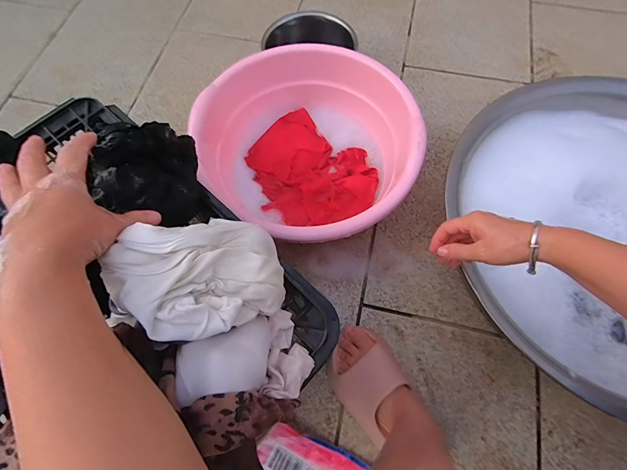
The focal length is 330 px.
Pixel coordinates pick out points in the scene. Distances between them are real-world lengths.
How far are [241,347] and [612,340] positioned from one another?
538mm

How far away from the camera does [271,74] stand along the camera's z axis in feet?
2.051

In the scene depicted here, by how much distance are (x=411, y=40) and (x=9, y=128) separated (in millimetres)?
1012

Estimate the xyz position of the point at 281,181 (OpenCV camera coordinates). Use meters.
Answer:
(-0.063, -0.106, 0.653)

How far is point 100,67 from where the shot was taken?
2.793ft

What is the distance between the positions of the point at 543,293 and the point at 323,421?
0.392m

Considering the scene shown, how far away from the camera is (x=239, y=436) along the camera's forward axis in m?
0.240

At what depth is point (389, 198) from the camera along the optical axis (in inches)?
19.72

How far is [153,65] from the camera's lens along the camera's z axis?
84.0 cm

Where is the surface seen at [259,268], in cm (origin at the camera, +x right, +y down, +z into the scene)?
(-4.6, 2.9, 28.2)

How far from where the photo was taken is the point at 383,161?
664 millimetres

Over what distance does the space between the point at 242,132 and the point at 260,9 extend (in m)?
0.482

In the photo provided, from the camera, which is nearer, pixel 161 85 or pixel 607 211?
pixel 607 211

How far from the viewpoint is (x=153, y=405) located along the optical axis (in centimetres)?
19.7

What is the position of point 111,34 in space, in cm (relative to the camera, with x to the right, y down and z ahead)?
(-54.1, -54.0, 88.9)

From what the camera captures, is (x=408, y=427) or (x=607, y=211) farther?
(x=607, y=211)

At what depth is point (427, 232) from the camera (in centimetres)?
64.7

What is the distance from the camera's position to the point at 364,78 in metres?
0.623

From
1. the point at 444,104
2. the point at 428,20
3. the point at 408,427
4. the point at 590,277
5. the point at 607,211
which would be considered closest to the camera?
the point at 590,277

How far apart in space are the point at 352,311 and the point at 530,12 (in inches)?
37.88

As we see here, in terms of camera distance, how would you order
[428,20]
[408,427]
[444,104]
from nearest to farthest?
1. [408,427]
2. [444,104]
3. [428,20]

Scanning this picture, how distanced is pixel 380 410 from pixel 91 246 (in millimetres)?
447
